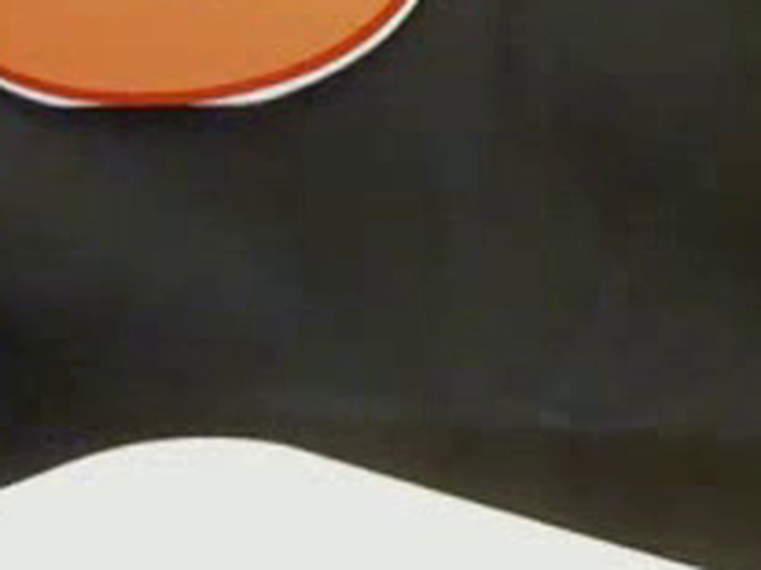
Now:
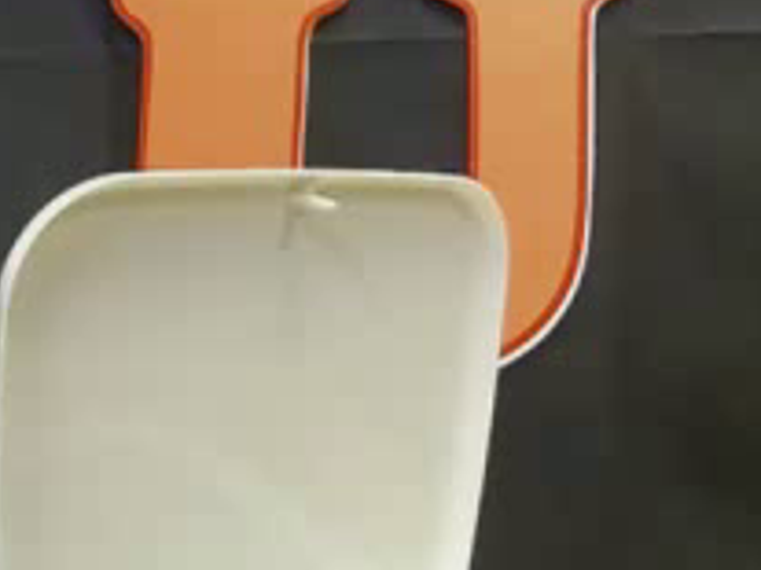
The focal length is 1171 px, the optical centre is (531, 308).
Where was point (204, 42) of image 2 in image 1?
out of view
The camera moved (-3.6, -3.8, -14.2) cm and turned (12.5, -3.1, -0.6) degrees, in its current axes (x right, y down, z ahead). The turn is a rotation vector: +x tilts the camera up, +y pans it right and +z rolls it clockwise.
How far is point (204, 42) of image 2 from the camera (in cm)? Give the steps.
Match in image 1: out of view, so can't triangulate
Depth ≈ 64.8 cm
